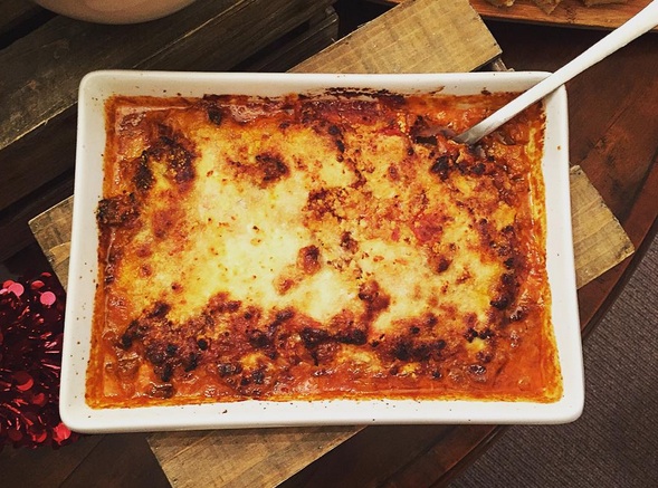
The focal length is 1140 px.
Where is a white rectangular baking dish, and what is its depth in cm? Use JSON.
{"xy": [311, 410], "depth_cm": 73.3}
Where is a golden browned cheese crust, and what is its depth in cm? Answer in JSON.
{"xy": [318, 251], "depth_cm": 75.2}
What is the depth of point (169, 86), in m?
0.746
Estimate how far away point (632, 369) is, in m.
1.053
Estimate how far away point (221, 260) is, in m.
0.743
